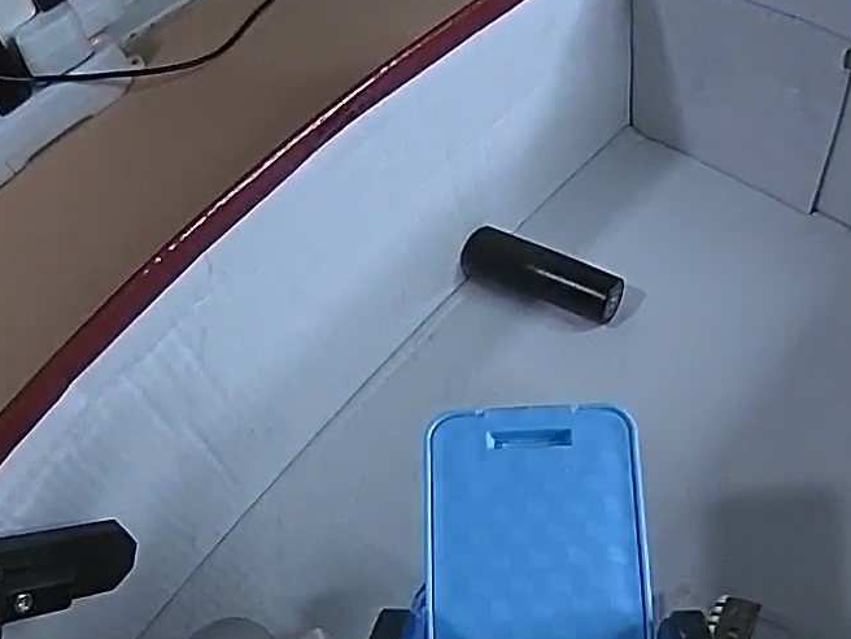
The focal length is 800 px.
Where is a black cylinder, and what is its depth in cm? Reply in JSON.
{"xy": [523, 268], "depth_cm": 26.1}
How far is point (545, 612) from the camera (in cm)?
12.2
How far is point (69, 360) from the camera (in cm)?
15.2
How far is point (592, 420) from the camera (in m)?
0.135
